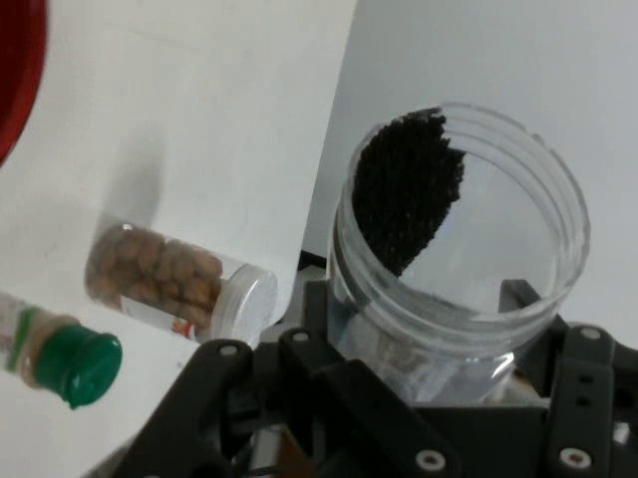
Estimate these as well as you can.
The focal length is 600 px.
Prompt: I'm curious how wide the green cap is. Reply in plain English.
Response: The green cap: about 3.8 cm.

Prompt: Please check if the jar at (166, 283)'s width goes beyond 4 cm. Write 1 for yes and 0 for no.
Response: 1

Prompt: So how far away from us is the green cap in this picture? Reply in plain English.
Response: 27.9 cm or so.

